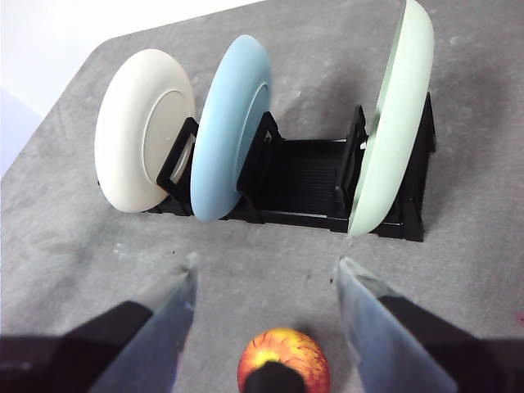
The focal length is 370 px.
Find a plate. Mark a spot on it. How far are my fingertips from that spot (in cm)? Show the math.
Where the fingertips would meet: pixel (268, 266), depth ≈ 13.4 cm
Plate: pixel (148, 101), depth ≈ 39.8 cm
Forward = object depth − fingertip depth = 39.8 − 13.4 = 26.4 cm
Right of the fingertips ≈ -12.9 cm
Down from the fingertips ≈ -12.6 cm
Straight-line distance = √(forward² + right² + down²) = √(26.4² + (-12.9)² + (-12.6)²) = 32.0 cm
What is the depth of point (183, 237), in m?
0.483
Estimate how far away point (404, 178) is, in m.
0.302
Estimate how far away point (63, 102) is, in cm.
86.1
